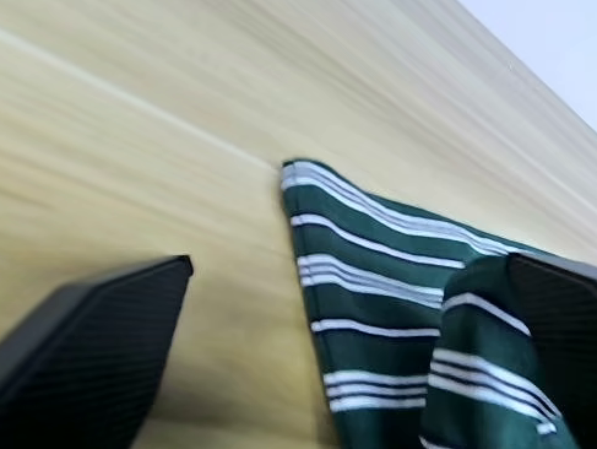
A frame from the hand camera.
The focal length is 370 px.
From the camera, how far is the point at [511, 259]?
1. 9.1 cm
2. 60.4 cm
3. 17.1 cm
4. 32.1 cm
1
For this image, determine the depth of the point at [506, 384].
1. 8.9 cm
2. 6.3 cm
1
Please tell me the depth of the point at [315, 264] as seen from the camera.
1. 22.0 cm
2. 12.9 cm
2
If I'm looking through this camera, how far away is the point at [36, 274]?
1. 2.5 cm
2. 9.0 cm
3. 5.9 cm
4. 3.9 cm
2
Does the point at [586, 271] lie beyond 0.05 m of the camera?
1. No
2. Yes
2
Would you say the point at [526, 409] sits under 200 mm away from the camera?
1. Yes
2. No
1
